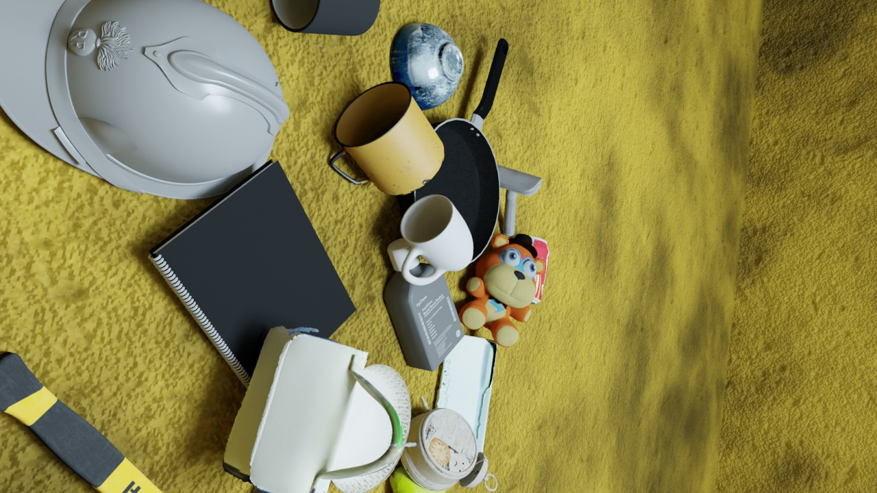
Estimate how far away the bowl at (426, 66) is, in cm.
82.5
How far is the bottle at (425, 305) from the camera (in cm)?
83.4
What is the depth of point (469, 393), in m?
0.909
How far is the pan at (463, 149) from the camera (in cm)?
90.1
